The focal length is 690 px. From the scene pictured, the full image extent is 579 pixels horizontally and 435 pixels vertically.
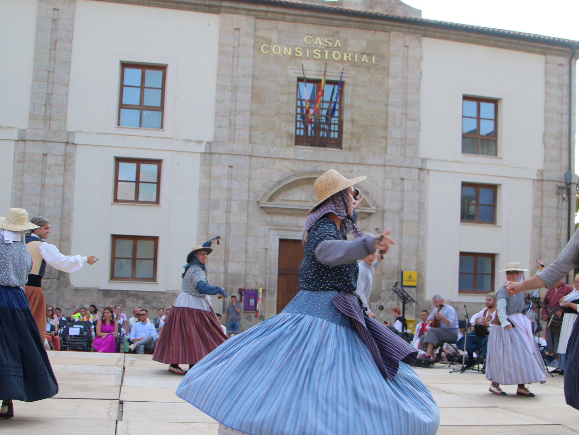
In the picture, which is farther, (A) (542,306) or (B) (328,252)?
(A) (542,306)

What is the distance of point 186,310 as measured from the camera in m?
9.49

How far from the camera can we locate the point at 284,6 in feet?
70.5

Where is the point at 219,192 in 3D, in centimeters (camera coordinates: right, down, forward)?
(-208, -72, 2065)

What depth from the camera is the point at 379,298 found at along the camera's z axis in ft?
69.2

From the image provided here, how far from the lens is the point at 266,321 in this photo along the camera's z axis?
402 cm

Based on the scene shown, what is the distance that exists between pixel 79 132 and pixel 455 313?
12.1m

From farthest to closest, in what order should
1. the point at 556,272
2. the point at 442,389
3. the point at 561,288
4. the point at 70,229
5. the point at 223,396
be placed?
the point at 70,229 → the point at 561,288 → the point at 442,389 → the point at 556,272 → the point at 223,396

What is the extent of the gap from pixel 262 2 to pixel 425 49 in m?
5.41

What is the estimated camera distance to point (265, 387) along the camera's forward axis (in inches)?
139

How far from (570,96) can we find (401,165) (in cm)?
664

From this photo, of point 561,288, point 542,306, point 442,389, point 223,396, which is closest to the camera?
point 223,396

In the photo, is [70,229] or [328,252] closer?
[328,252]

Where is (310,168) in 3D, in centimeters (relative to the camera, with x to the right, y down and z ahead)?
(64, -150, 2132)

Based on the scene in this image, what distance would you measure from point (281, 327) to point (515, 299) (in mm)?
6138

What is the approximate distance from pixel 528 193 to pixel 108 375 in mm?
17311

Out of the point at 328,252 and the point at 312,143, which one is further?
the point at 312,143

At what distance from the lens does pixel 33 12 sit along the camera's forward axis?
2048 centimetres

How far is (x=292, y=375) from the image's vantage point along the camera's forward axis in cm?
357

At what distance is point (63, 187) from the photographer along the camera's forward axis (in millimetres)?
19947

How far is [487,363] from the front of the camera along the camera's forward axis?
898 centimetres

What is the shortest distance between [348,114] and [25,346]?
17.3 meters

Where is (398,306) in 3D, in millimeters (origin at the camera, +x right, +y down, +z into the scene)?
(3106, 2554, 19681)
